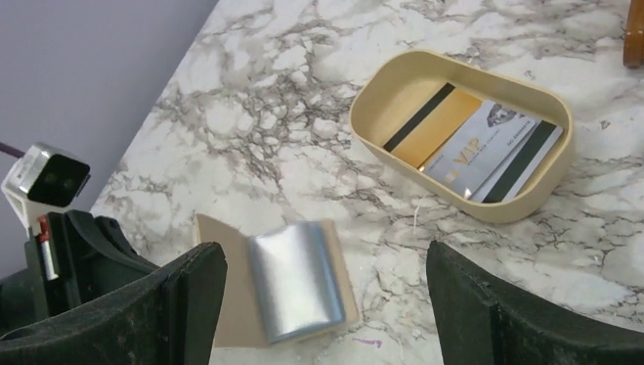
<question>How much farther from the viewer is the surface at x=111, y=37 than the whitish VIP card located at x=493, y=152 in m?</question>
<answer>0.38 m</answer>
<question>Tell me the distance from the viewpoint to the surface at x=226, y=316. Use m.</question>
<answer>0.34 m</answer>
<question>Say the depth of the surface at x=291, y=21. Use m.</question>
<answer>0.61 m</answer>
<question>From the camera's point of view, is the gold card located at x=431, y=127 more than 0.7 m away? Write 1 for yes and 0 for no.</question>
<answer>0</answer>
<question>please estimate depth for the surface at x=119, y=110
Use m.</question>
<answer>0.74 m</answer>
